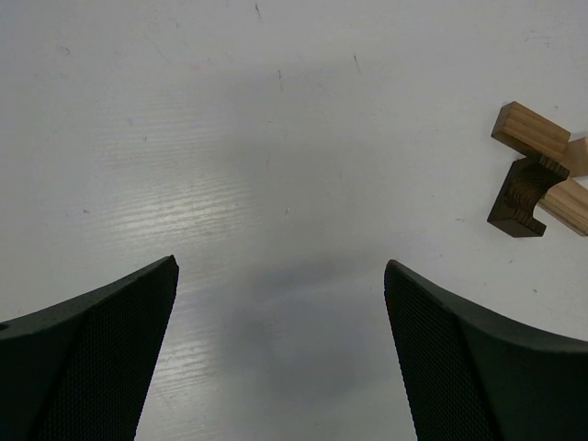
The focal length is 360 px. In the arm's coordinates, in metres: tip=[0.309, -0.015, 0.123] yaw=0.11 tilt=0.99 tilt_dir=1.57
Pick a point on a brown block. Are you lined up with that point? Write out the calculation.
Brown block: pixel (521, 129)
Where the gripper would land if it went straight down: (261, 262)
Error right in the picture ≈ 0.209 m
Error up in the picture ≈ 0.110 m
Picture right, in the arm's axes = (cos(yaw), sin(yaw)) = (cos(0.11), sin(0.11)) = (0.994, 0.110)
Picture up, in the arm's axes = (-sin(yaw), cos(yaw)) = (-0.110, 0.994)
Move = error right × picture right + error up × picture up = 0.209 × (0.994, 0.110) + 0.110 × (-0.110, 0.994) = (0.196, 0.132) m
New position = tip + move = (0.309, -0.015) + (0.196, 0.132) = (0.505, 0.117) m
Length of the move = √(0.196² + 0.132²) = 0.236 m
Lined up (within 0.02 m)? 0.236 ≥ 0.02, so no
